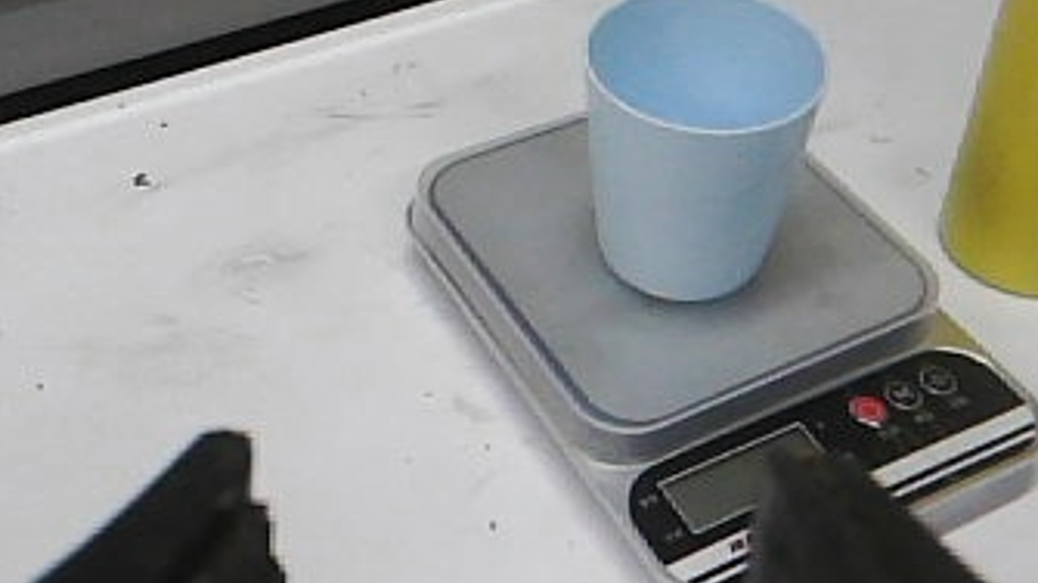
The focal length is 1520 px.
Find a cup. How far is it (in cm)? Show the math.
Location: (708, 79)
Opposite edges: (590, 144), (804, 144)
Size in pixels = 804 - 590 = 214 px
True size ≈ 6.6 cm
Depth = focal length · true size / size in pixels = 1520 · 6.6 / 214 = 46.9 cm
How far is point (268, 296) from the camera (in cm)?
55.5
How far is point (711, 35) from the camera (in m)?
0.499
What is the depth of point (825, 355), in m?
0.490
